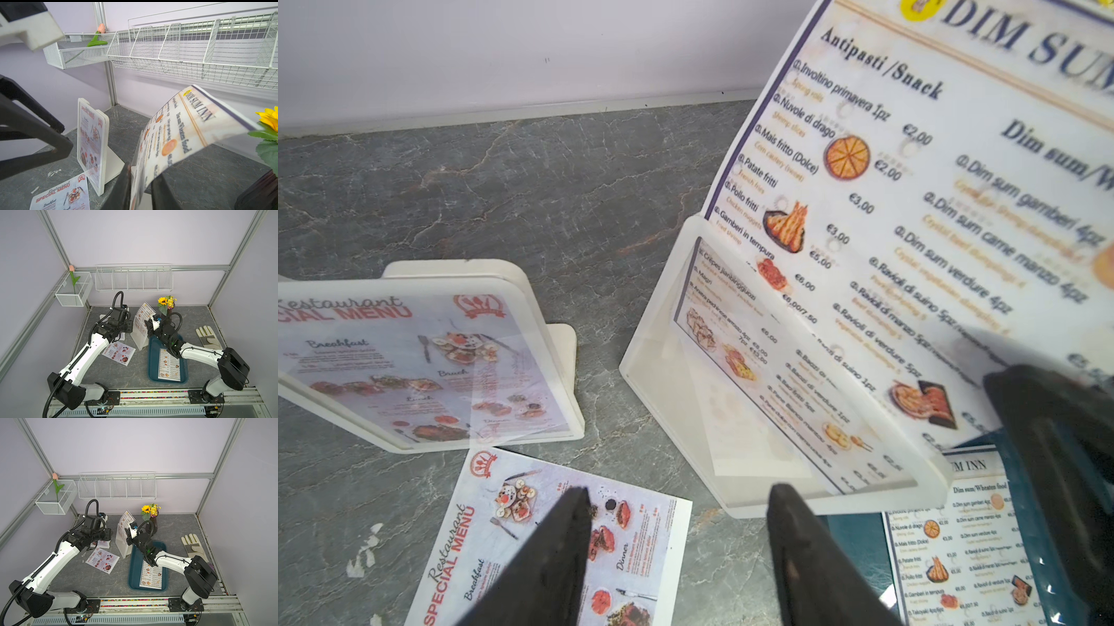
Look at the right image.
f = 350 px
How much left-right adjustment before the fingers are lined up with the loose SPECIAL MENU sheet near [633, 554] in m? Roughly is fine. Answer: 0.03 m to the left
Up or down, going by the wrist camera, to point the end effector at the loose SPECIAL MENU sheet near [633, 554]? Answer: down
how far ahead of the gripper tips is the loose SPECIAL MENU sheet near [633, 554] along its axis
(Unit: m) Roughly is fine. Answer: approx. 0.12 m
